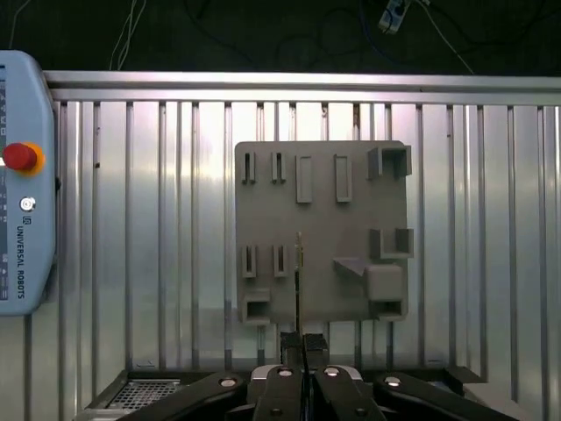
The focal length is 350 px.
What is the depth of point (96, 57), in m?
1.23
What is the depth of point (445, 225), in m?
0.43
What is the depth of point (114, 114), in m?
0.42
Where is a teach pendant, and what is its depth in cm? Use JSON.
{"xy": [22, 210], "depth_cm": 38.0}
